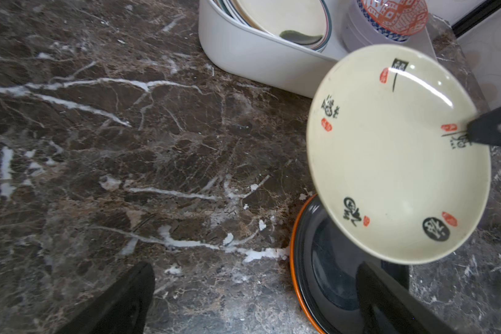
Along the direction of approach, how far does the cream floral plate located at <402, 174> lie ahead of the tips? 3.2 inches
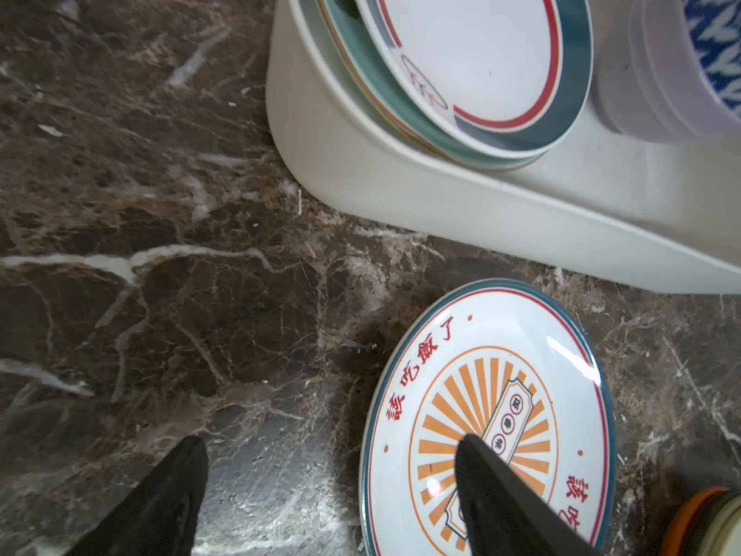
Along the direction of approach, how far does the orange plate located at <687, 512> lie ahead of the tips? 2.6 inches
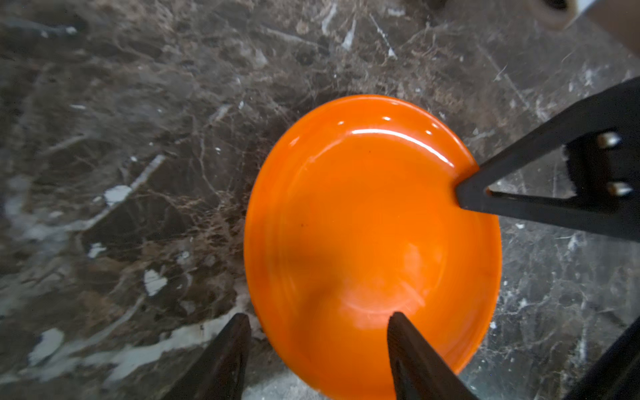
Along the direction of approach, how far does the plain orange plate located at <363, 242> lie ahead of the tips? 1.8 inches
